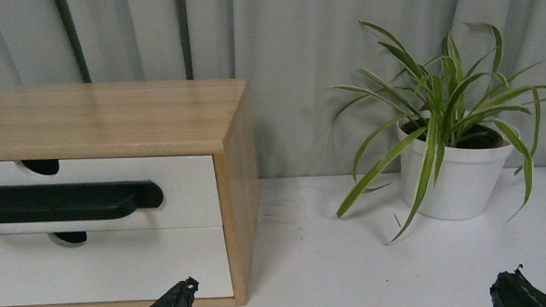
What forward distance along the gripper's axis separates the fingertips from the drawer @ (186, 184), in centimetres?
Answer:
23.1
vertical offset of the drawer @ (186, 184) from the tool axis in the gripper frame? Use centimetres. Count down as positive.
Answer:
9.0
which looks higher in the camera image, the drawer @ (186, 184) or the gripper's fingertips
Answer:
the drawer @ (186, 184)
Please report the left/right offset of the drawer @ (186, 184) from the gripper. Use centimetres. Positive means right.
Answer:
-11.3
